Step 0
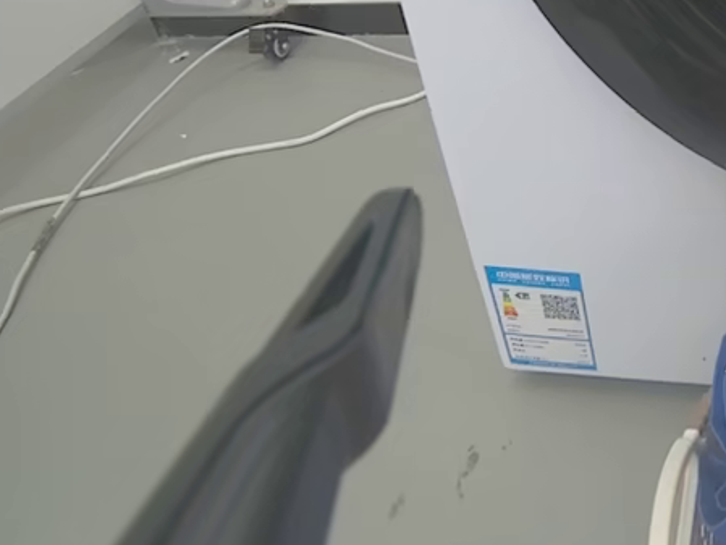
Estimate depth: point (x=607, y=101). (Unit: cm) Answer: I'd say 41.0 centimeters.
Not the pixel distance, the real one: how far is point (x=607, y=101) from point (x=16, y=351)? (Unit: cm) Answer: I'd say 66.5 centimeters.
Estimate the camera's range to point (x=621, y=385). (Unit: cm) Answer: Roughly 61.6 centimeters.
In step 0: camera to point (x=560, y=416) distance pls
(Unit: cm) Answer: About 62.0 centimeters.
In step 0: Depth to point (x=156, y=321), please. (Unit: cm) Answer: Its depth is about 85.6 centimeters.
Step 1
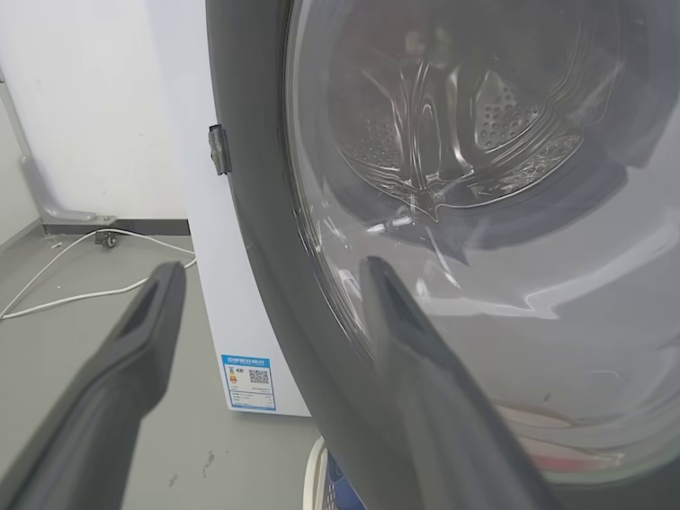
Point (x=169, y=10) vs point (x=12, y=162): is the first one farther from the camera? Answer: No
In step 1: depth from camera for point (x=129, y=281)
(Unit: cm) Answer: Point (x=129, y=281) sits about 101.3 centimeters away.
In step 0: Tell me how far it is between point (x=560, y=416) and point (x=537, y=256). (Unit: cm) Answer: 15.9 centimeters
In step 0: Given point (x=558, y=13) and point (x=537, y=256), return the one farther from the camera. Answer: Looks like point (x=537, y=256).
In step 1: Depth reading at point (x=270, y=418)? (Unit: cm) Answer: Point (x=270, y=418) sits about 68.3 centimeters away.
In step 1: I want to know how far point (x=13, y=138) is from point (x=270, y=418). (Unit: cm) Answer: I'd say 95.4 centimeters.
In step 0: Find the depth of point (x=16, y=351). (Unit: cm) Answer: Roughly 88.5 centimeters.
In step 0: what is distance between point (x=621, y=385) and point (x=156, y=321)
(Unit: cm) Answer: Just about 45.5 centimeters.
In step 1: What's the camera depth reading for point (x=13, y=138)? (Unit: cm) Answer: That's 101.3 centimeters.
